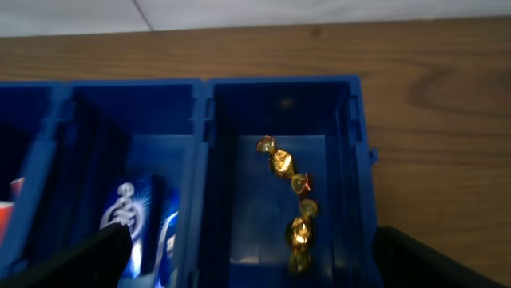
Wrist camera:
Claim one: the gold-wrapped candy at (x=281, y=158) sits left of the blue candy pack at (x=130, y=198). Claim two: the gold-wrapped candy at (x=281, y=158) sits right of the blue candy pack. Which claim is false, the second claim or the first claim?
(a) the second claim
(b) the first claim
(b)
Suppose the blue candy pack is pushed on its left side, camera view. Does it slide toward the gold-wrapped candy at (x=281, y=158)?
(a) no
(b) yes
(b)
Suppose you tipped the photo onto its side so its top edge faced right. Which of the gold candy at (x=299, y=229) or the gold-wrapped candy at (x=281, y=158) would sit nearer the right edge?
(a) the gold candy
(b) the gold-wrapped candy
(b)
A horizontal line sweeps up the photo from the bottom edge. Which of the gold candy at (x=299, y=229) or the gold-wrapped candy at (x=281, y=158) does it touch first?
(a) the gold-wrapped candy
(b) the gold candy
(b)
